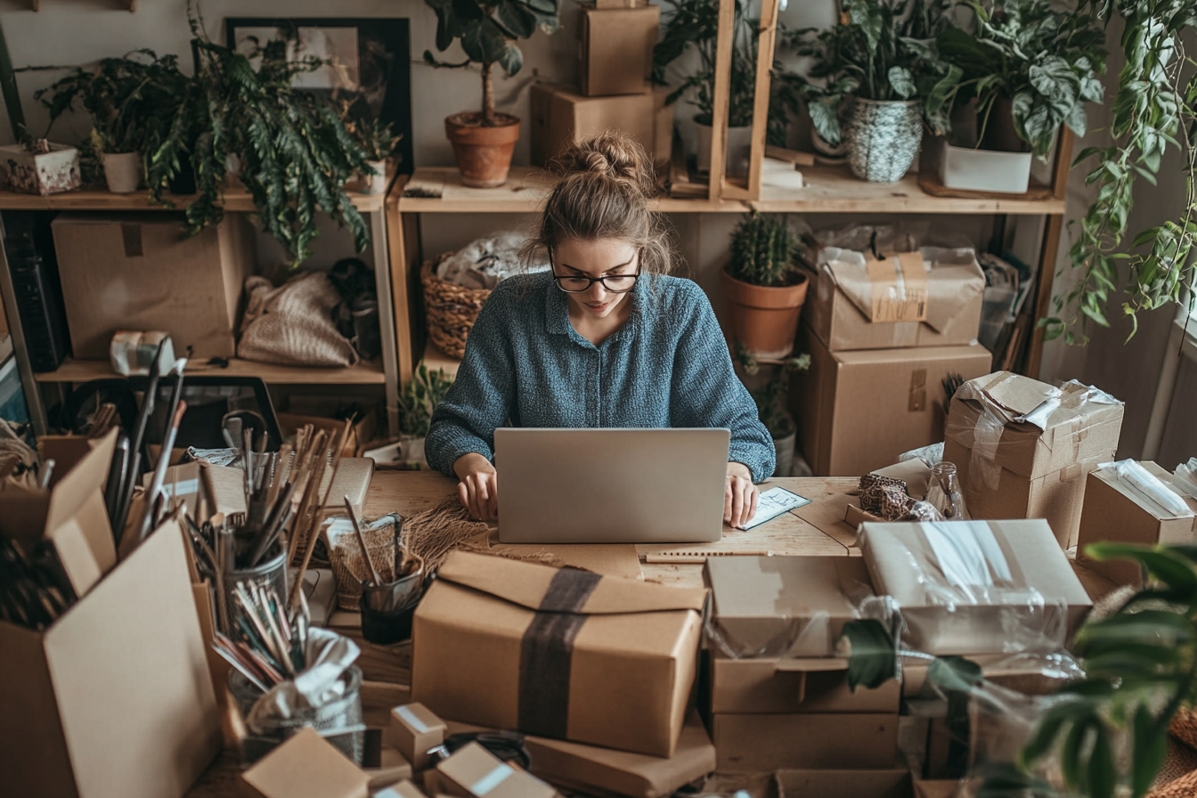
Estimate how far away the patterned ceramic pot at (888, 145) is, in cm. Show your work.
Endpoints: (883, 100), (883, 182)
Physical size ≈ 23.4 cm
Apparent size = 182 - 100 = 82 px
Focal length ≈ 990 px
Depth = focal length × physical size / apparent size = 990 × 23.4 / 82 = 282.5 cm
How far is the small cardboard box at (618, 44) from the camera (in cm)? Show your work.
Endpoints: (614, 7), (614, 95)
Physical size ≈ 24.4 cm
Apparent size = 95 - 7 = 88 px
Depth = focal length × physical size / apparent size = 990 × 24.4 / 88 = 274.5 cm
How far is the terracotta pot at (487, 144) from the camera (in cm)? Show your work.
Endpoints: (479, 112), (479, 187)
Physical size ≈ 21.4 cm
Apparent size = 187 - 112 = 75 px
Depth = focal length × physical size / apparent size = 990 × 21.4 / 75 = 282.5 cm
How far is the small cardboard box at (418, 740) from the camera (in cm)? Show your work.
Endpoints: (393, 708), (438, 745)
Physical size ≈ 6.3 cm
Apparent size = √((438 - 393)² + (745 - 708)²) = 58 px
Depth = focal length × physical size / apparent size = 990 × 6.3 / 58 = 107.5 cm
